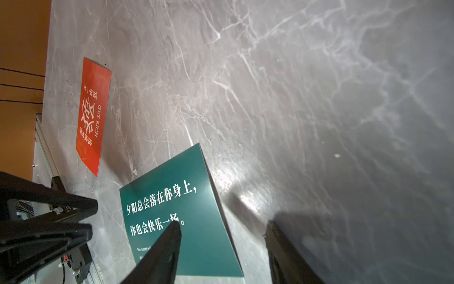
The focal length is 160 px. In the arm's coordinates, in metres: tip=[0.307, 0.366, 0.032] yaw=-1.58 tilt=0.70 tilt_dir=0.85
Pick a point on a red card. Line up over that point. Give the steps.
Red card: at (97, 75)
Going straight down, the gripper lands at: (237, 216)
Offset right in the picture ~ -0.210 m
Offset up in the picture ~ 0.127 m
Picture right, in the arm's axes = (cos(yaw), sin(yaw)) = (cos(-1.58), sin(-1.58)) = (-0.009, -1.000)
Picture up, in the arm's axes = (-sin(yaw), cos(yaw)) = (1.000, -0.009)
Move = offset right * picture right + offset up * picture up = -0.210 * (-0.009, -1.000) + 0.127 * (1.000, -0.009) = (0.129, 0.209) m
New position = tip + move = (0.307, 0.366) + (0.129, 0.209) = (0.436, 0.575) m
Distance to move = sqrt(0.129**2 + 0.209**2) = 0.246 m
Lined up before moving (within 0.02 m)? 0.246 >= 0.02, so no
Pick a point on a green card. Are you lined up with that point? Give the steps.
Green card: at (172, 193)
Going straight down, the gripper lands at: (237, 216)
Offset right in the picture ~ -0.065 m
Offset up in the picture ~ 0.003 m
Picture right, in the arm's axes = (cos(yaw), sin(yaw)) = (cos(-1.58), sin(-1.58)) = (-0.009, -1.000)
Picture up, in the arm's axes = (-sin(yaw), cos(yaw)) = (1.000, -0.009)
Move = offset right * picture right + offset up * picture up = -0.065 * (-0.009, -1.000) + 0.003 * (1.000, -0.009) = (0.004, 0.065) m
New position = tip + move = (0.307, 0.366) + (0.004, 0.065) = (0.311, 0.431) m
Distance to move = sqrt(0.004**2 + 0.065**2) = 0.065 m
Lined up (within 0.02 m)? 0.065 >= 0.02, so no
